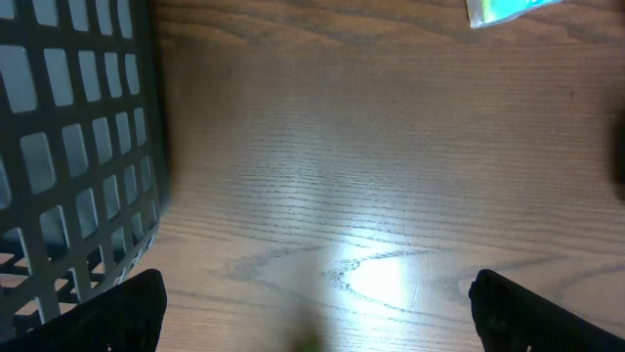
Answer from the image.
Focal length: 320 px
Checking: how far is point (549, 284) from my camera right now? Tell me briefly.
Somewhere near 29.5 cm.
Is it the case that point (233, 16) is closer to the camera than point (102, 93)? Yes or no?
No
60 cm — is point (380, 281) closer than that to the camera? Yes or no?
Yes
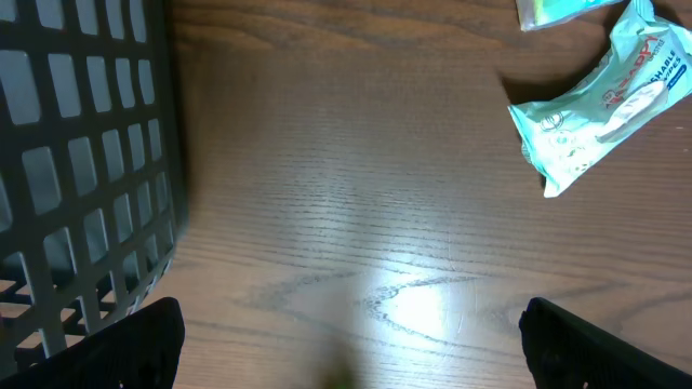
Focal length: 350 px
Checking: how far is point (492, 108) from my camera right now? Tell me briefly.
Somewhere near 25.2 cm.
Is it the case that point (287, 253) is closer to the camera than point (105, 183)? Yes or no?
No
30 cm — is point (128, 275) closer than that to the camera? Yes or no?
Yes
